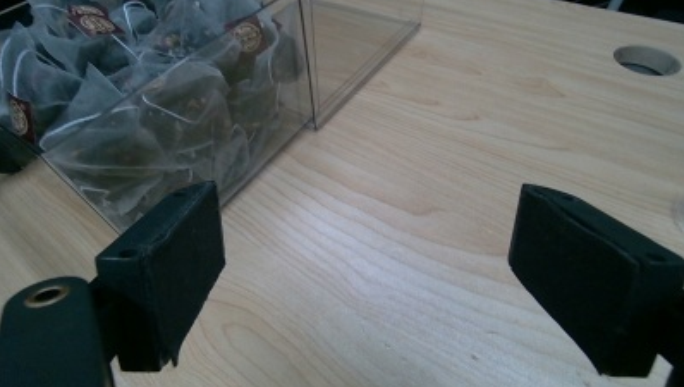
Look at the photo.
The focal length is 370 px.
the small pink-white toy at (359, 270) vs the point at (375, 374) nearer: Not in view.
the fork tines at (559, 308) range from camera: Not in this picture.
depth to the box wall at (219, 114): 7.9 inches.
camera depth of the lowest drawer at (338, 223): Not visible.
